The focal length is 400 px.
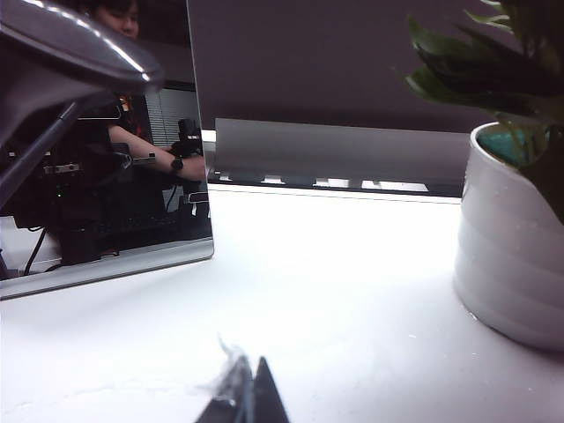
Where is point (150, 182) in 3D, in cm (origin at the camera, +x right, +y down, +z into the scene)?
(-10.8, -2.3, 31.1)

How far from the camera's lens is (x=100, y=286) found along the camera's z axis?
332 millimetres

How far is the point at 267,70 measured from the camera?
0.535 metres

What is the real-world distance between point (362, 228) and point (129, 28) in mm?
290

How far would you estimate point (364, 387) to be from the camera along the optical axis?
0.865ft

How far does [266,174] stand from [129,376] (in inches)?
14.17

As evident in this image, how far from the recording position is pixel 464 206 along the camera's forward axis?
309mm

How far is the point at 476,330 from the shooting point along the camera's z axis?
1.032ft

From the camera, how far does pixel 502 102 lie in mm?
186

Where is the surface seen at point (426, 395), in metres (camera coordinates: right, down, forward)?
(0.089, 0.119, 0.262)

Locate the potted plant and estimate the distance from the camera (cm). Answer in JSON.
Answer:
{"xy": [511, 256], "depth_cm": 27.2}

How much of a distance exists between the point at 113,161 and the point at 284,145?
0.988ft

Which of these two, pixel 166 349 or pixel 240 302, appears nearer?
pixel 166 349

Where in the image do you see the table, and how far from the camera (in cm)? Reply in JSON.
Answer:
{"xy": [335, 291], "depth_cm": 34.5}

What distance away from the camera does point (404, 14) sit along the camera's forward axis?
0.506 metres

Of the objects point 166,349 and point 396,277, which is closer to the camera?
point 166,349

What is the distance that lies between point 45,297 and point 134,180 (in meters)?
0.119

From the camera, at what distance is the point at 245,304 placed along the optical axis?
1.061 feet

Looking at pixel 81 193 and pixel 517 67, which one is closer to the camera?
pixel 517 67

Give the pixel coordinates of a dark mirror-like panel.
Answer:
[107,175]
